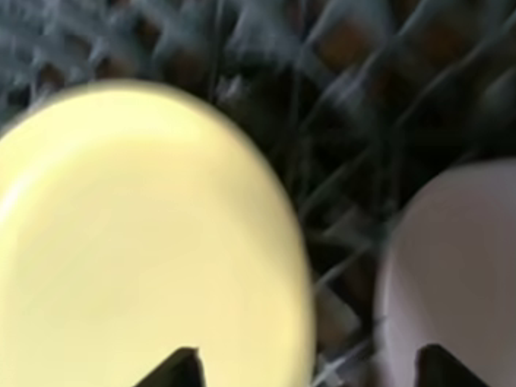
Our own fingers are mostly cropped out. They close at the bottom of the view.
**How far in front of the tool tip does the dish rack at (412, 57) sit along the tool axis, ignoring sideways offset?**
20.1 centimetres

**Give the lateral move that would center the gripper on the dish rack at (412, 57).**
6.2 centimetres right

